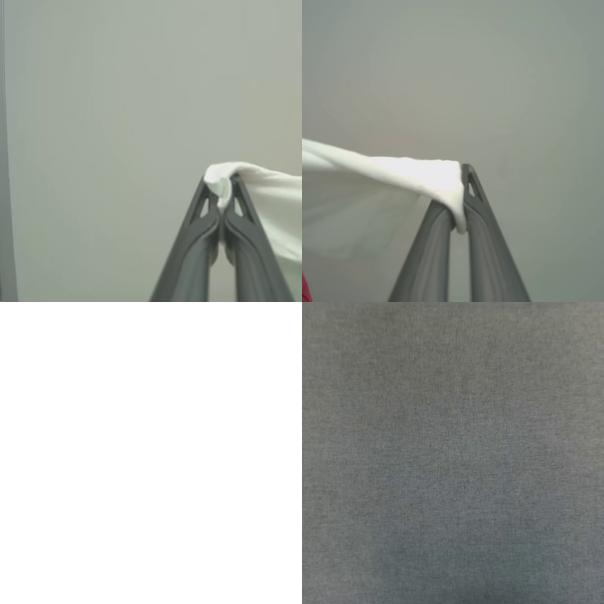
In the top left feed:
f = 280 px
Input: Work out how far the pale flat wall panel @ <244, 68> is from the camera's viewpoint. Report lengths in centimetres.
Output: 33.3 cm.
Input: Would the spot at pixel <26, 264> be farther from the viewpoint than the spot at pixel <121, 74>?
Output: Yes.
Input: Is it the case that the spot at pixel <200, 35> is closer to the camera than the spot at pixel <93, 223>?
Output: Yes.
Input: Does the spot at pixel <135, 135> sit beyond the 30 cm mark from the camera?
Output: Yes.
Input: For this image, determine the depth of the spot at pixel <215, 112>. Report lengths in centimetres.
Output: 34.9 cm.
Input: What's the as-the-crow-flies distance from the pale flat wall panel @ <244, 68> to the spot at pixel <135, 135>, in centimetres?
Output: 16.2 cm.
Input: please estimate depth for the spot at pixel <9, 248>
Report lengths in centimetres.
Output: 45.6 cm.
